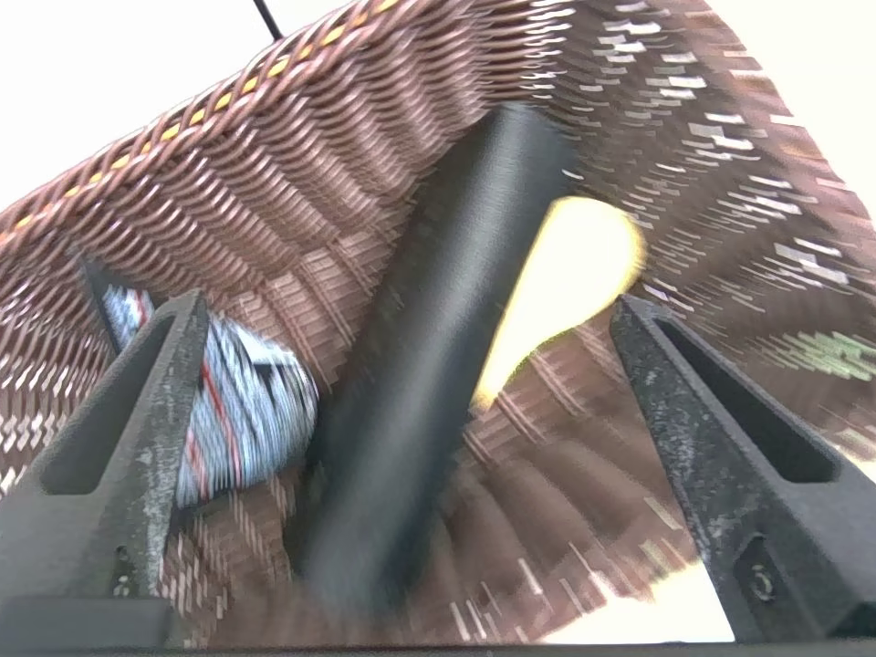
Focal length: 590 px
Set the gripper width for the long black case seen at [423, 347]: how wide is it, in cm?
4.8 centimeters
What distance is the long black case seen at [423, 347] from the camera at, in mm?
202 millimeters
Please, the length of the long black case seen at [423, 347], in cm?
18.3 centimeters
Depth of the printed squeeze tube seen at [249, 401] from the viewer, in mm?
191 millimeters
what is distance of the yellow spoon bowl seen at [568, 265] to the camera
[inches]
9.1 inches
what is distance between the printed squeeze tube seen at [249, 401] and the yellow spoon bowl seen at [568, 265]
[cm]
13.3 centimeters
